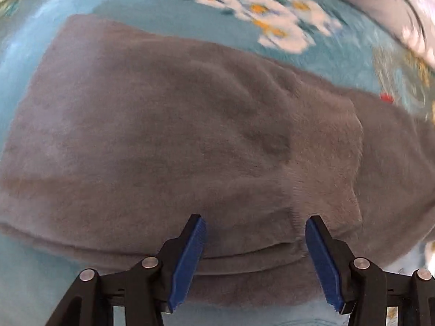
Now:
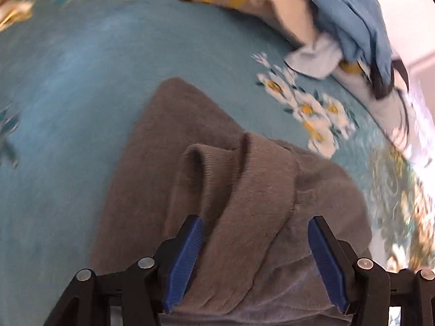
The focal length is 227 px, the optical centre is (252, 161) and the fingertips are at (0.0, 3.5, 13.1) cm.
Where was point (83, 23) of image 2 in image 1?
[24, 19]
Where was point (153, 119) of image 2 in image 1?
[56, 50]
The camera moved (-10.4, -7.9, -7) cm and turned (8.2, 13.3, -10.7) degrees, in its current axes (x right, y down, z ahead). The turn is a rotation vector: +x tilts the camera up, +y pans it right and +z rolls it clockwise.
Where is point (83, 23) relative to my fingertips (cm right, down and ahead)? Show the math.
In image 1: (24, 19)
Lens distortion: too large to triangulate
Depth by eye ≈ 16.0 cm
Right of the camera ≈ -18.5 cm
Down from the camera ≈ -15.1 cm
Offset = (right, down, depth) - fingertips = (-18.5, -15.1, 16.0) - (0.0, 3.5, 13.1) = (-18.5, -18.6, 2.9) cm
Would closing now pinch that exact spot? no
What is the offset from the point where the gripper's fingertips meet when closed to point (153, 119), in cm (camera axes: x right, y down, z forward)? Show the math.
In image 1: (56, 50)
Lens distortion: too large to triangulate
Depth by eye ≈ 16.7 cm
Right of the camera ≈ -7.9 cm
Down from the camera ≈ -3.4 cm
Offset = (right, down, depth) - fingertips = (-7.9, -3.4, 16.7) - (0.0, 3.5, 13.1) = (-7.9, -6.9, 3.6) cm
Would closing now pinch that exact spot? no
